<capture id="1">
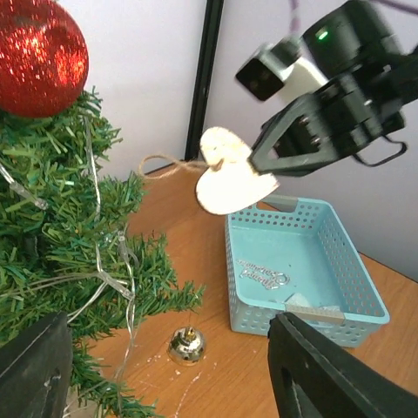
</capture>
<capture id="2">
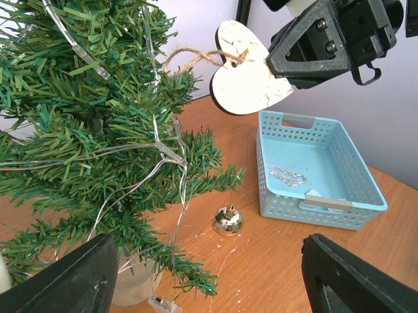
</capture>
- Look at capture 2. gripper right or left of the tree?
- right
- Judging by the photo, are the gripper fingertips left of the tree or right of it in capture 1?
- right
